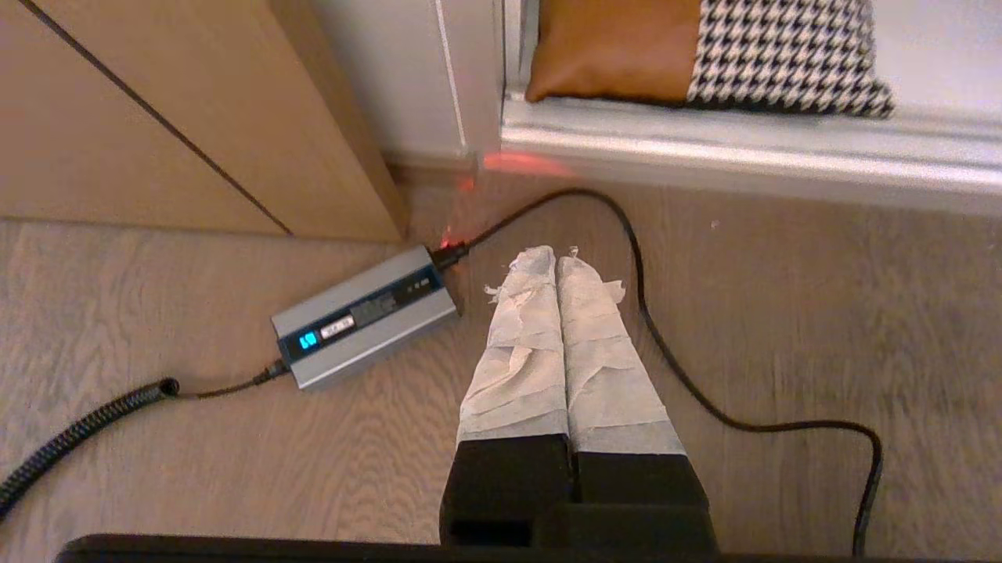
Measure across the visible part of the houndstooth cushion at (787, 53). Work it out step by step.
Physical size ≈ 21.1 cm
Endpoints: (697, 49), (873, 58)
Size in the image = √((873 − 697)² + (58 − 49)²) = 176 px
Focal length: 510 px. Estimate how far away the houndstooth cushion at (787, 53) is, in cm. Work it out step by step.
Depth = focal length × physical size / size in the image = 510 × 21.1 / 176 = 61.1 cm
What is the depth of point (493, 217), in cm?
72.0
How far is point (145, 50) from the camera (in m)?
0.357
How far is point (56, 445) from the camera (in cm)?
62.5
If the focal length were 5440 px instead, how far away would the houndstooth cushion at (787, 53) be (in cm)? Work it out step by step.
Depth = focal length × physical size / size in the image = 5440 × 21.1 / 176 = 652.2 cm
